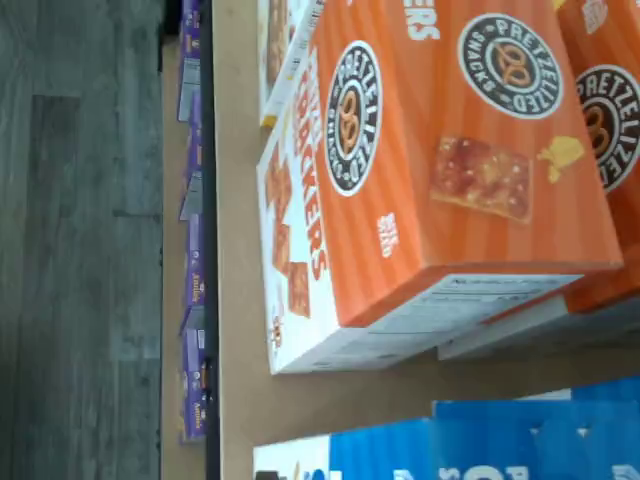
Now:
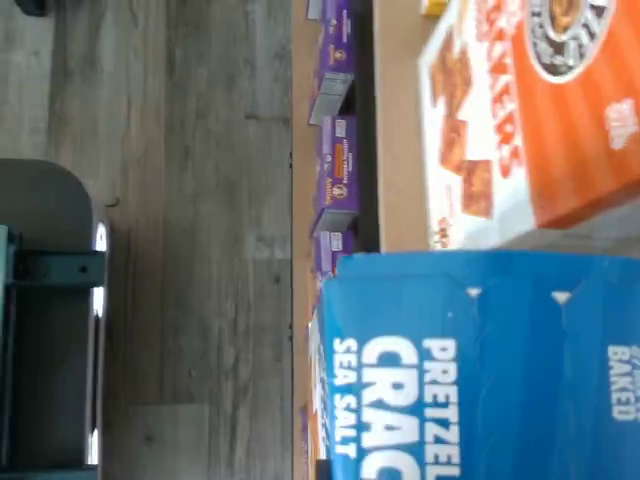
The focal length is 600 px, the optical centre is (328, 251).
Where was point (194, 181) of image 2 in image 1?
[55, 280]
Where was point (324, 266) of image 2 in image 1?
[190, 366]
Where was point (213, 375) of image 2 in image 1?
out of view
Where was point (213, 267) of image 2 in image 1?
[73, 372]
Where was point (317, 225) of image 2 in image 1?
[185, 323]
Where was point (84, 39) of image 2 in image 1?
out of view
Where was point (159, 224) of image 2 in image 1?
[13, 328]
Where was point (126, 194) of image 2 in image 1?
out of view
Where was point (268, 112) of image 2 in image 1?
[138, 209]
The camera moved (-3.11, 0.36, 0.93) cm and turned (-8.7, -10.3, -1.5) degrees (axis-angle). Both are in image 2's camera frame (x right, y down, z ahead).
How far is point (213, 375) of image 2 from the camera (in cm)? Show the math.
Match in image 1: out of view, so can't triangulate
Estimated depth ≈ 103.4 cm
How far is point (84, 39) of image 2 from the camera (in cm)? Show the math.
Match in image 1: out of view, so can't triangulate
Estimated depth ≈ 112.5 cm
